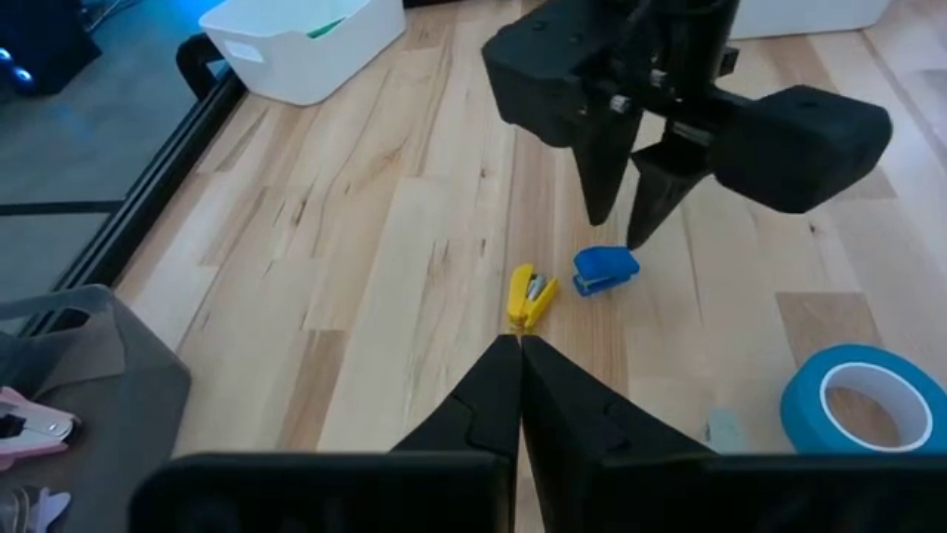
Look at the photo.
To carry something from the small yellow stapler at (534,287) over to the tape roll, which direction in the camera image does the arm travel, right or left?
Right.
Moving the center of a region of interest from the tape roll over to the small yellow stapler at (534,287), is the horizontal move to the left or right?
Left.
